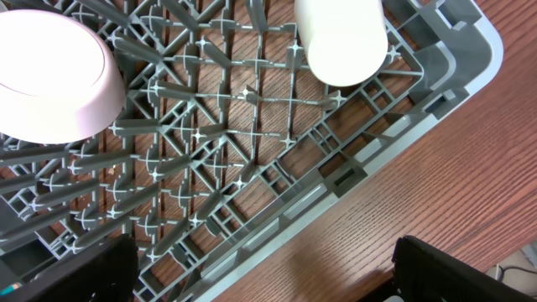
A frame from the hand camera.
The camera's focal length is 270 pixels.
> Camera view: the grey dish rack seen at x=454, y=55 left or right of the gripper?
(A) left
(B) right
B
> From the fingertips, how far forward (along the gripper axis) is the grey dish rack seen at x=454, y=55?
(A) 17.3 centimetres
(B) 37.0 centimetres
(C) 8.1 centimetres
A
> vertical distance from gripper axis to the grey dish rack seen at x=454, y=55 (tool frame)?
(A) 4.9 centimetres up
(B) 4.9 centimetres down
A
